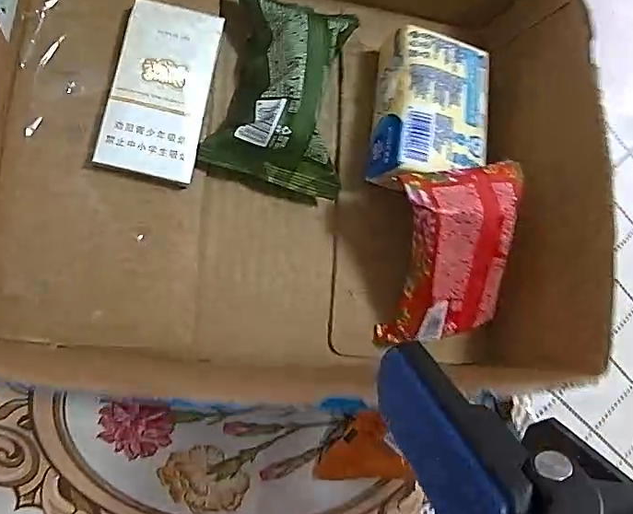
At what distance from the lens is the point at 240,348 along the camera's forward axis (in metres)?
0.31

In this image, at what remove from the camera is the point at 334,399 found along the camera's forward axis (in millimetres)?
213

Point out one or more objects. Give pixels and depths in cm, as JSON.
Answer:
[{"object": "green packet", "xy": [277, 101], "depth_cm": 29.1}, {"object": "orange packet", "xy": [356, 456], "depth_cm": 33.3}, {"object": "yellow-blue tissue pack", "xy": [429, 101], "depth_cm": 31.0}, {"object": "red packet", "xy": [457, 258], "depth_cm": 30.1}, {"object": "cardboard box", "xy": [558, 129], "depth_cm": 32.1}, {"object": "white pack", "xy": [159, 97], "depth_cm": 28.7}]

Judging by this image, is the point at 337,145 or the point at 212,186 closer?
the point at 212,186

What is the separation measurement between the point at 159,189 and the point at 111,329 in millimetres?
82

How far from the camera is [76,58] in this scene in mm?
286

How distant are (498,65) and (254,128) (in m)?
0.20

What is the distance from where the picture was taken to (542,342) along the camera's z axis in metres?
0.32

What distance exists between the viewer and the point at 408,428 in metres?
0.11

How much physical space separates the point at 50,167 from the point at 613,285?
314mm

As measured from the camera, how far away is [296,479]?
1.059 ft

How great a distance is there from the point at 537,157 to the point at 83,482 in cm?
32.9

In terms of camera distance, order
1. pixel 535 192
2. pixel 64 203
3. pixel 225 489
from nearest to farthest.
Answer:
pixel 64 203 → pixel 225 489 → pixel 535 192

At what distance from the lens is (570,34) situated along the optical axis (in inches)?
11.97

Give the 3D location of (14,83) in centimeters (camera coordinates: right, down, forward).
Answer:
(-16.7, -9.7, 27.2)

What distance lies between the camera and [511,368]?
1.068ft

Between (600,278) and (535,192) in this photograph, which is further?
(535,192)

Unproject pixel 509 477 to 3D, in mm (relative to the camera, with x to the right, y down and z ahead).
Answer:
(32, 35, 81)
